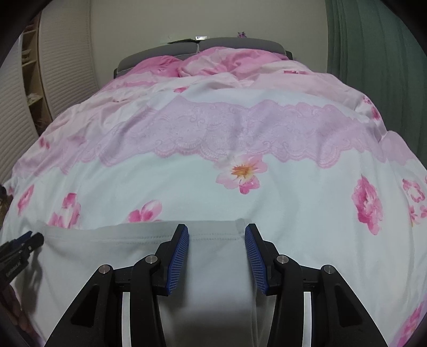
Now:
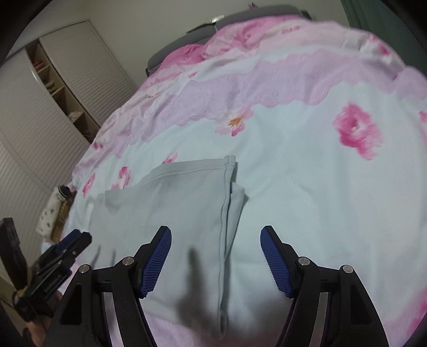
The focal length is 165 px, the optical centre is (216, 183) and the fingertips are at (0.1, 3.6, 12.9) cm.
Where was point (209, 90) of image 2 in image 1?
[207, 117]
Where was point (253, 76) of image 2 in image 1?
[260, 115]
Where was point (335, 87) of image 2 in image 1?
[346, 152]
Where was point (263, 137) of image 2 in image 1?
[281, 203]
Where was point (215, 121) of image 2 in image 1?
[214, 165]
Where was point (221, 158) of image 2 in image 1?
[232, 222]
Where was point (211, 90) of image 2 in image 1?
[209, 118]
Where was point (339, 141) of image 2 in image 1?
[357, 217]
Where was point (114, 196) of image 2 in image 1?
[57, 235]
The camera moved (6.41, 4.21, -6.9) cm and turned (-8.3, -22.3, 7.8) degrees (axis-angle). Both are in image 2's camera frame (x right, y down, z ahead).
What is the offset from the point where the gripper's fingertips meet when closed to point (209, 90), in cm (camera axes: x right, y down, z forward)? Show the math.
Match in image 1: (207, 117)
Lens distortion: large, but it mostly cancels out here
Without the rotation = (207, 117) rotated by (8.3, 22.3, -7.8) degrees = (263, 81)
Parallax in x = 263 - 209 = 54 px
Pixels from centre = 263 - 216 = 47 px
Depth = (focal length * move right - pixels from centre * move ahead) / parallax = (165 * 6.41 - 47 * (-6.9)) / 54 = (1057.65 - (-324.3)) / 54 = 1381.95 / 54 = 25.6 cm
Right of the camera ≈ -1.1 cm
Down from the camera ≈ -16.3 cm
Offset = (right, down, depth) - fingertips = (-1.1, -16.3, 25.6) - (0.1, 3.6, 12.9) = (-1.2, -19.9, 12.7) cm
Is that point where the fingertips would close? no
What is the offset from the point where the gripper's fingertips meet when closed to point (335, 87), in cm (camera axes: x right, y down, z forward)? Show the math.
Match in image 1: (346, 152)
Lens distortion: too large to triangulate
Estimated depth ≈ 15.6 cm
Right of the camera ≈ 17.0 cm
Down from the camera ≈ -13.7 cm
Offset = (right, down, depth) - fingertips = (17.0, -13.7, 15.6) - (0.1, 3.6, 12.9) = (16.9, -17.3, 2.7) cm
Is that point where the fingertips would close? no
